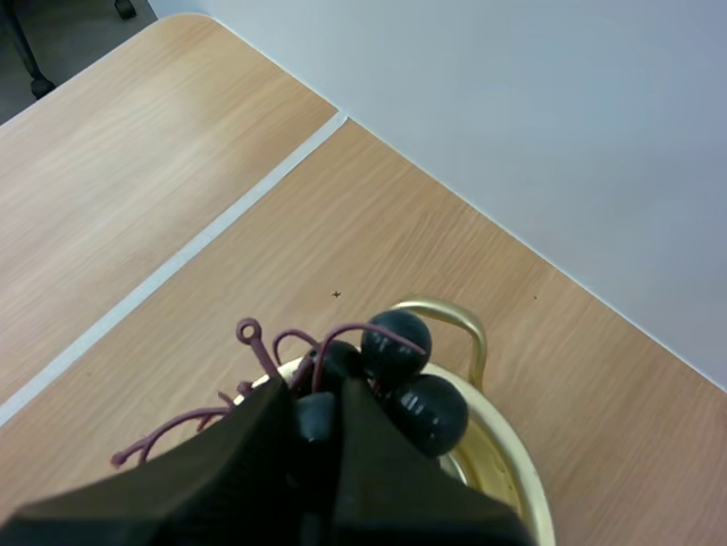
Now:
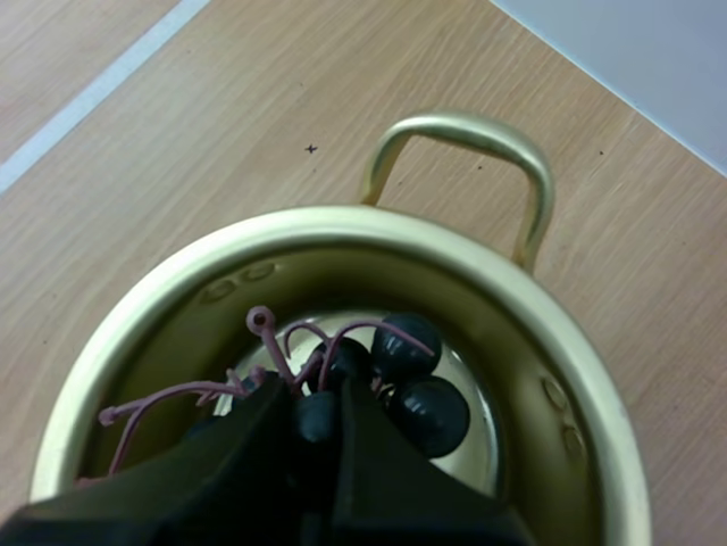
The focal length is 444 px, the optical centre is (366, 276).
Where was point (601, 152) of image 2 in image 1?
[535, 297]
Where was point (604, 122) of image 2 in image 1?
[536, 276]
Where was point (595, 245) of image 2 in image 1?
[535, 361]
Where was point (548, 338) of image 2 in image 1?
[489, 428]
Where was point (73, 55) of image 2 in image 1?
[171, 227]
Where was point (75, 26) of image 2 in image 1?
[174, 208]
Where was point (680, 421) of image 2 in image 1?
[602, 490]
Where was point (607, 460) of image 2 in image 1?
[527, 504]
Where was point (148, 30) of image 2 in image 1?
[224, 210]
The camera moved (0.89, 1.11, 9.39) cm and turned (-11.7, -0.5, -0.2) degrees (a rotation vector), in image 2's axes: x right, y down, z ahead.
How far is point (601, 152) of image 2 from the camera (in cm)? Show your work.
Same point in image 1: (535, 297)
Lens distortion: small
Without the rotation = (535, 297) rotated by (11.7, 0.5, 0.2) degrees = (541, 206)
Shift in x = 541 - 601 = -60 px
Pixels from centre = 541 - 366 = 175 px
Depth = (focal length · move right - pixels from centre · move ahead) / shift = (444 · 0.89 - 175 · 9.39) / (-60) = (395.16 - 1643.25) / (-60) = -1248.09 / (-60) = 20.8 cm
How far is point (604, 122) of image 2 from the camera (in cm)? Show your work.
Same point in image 1: (536, 276)
Lens distortion: small
Without the rotation = (536, 276) rotated by (11.7, 0.5, 0.2) degrees = (544, 185)
Shift in y = 185 - 122 = 63 px
Pixels from centre = 185 - 276 = -91 px
Depth = (focal length · move down - pixels from centre · move ahead) / shift = (444 · 1.11 - (-91) · 9.39) / 63 = (492.84 - (-854.49)) / 63 = 1347.33 / 63 = 21.4 cm
